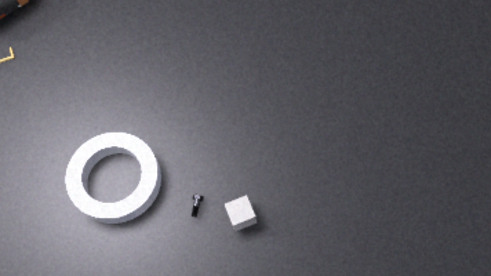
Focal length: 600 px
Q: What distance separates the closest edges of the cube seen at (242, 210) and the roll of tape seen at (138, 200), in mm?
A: 92 mm
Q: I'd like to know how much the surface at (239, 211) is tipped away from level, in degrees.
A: 0°
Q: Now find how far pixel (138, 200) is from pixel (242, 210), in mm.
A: 130 mm
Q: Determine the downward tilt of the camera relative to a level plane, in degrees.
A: 66°
